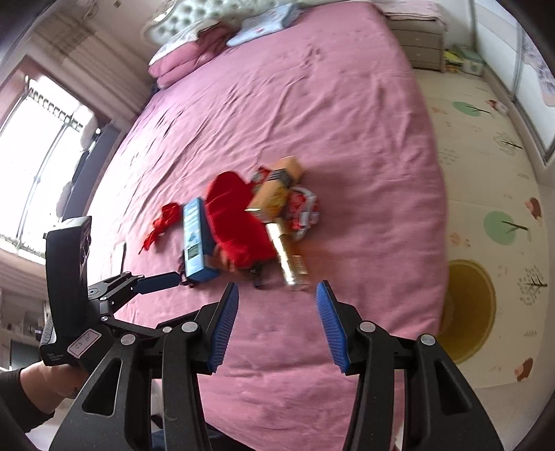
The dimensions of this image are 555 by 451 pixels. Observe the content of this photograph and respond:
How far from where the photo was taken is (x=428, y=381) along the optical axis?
0.045 meters

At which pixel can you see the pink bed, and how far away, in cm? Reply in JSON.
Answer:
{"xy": [347, 104], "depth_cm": 40.4}

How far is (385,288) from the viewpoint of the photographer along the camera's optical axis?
0.268 m

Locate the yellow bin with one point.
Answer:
(468, 312)

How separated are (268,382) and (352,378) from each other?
0.131 m

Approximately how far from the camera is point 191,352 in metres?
0.068

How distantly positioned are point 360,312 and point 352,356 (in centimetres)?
23.2

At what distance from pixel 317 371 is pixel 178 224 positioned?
0.460m

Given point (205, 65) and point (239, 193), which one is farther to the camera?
point (205, 65)

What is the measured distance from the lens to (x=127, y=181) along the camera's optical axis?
847 millimetres

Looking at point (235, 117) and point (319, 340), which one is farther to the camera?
point (235, 117)

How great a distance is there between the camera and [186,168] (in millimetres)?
599

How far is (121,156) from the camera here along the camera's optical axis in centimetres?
115.2

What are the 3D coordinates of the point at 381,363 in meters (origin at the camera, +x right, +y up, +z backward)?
(0.037, -0.045, -0.057)

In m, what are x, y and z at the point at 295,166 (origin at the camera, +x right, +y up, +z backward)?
(0.034, 0.119, -0.368)

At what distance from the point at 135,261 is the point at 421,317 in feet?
2.393

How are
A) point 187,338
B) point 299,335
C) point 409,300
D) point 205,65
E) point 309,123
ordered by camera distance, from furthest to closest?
point 205,65 > point 309,123 > point 299,335 > point 409,300 > point 187,338

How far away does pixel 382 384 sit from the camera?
48 millimetres

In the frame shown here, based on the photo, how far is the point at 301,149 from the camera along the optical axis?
416 mm
